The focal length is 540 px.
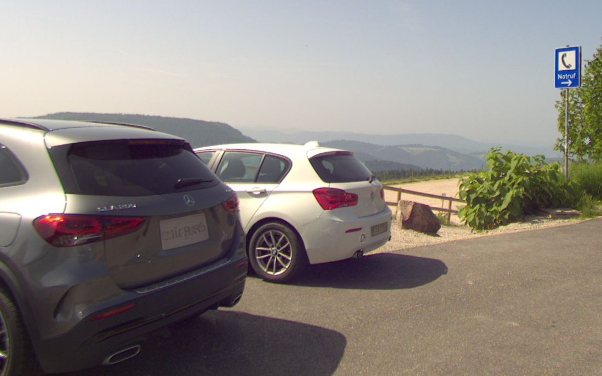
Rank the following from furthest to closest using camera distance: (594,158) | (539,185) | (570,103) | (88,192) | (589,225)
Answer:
(570,103), (594,158), (539,185), (589,225), (88,192)

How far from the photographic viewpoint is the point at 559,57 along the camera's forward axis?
11766mm

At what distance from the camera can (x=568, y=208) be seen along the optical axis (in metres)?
11.1

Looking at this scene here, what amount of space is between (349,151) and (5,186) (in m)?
3.89

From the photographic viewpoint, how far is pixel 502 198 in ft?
35.8

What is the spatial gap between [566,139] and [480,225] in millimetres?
6953

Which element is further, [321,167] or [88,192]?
[321,167]

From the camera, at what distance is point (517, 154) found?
11403 mm

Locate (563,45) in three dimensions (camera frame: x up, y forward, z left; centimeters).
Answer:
(308, 1166, -593)

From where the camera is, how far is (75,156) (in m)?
3.19

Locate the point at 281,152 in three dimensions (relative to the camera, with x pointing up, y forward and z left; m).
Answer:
(0.38, 5.89, 0.20)

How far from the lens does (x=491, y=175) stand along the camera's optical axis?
36.9 ft

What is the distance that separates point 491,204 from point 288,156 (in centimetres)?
689

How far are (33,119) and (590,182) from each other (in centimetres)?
1279

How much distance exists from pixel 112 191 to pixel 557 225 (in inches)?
316

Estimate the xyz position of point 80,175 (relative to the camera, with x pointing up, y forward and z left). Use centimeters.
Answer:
(7, 311, 121)

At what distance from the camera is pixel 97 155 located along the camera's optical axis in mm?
3330

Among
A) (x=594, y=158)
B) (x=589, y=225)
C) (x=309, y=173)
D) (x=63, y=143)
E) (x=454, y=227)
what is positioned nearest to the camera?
(x=63, y=143)

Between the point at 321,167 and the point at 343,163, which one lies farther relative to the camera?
the point at 321,167

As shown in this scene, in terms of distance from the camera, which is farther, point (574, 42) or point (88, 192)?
point (574, 42)

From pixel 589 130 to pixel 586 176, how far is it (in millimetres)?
3937

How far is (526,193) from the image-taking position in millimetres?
10925

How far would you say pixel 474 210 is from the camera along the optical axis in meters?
11.5
